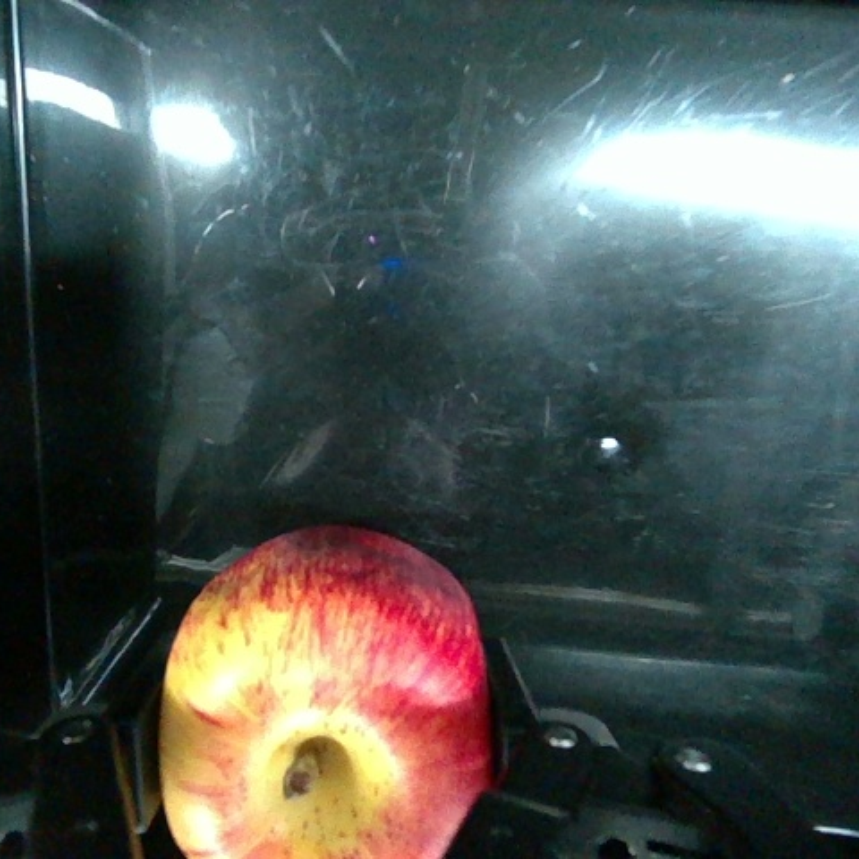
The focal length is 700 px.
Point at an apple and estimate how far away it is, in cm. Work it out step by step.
Location: (326, 714)
Edge pixels: (163, 692), (487, 692)
Size in pixels = 487 - 163 = 324 px
True size: about 6.0 cm
Distance = focal length * true size / size in pixels = 700 * 6.0 / 324 = 13.0 cm
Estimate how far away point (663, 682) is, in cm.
19.2
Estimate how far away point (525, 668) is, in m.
0.194
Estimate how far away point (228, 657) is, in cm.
12.2
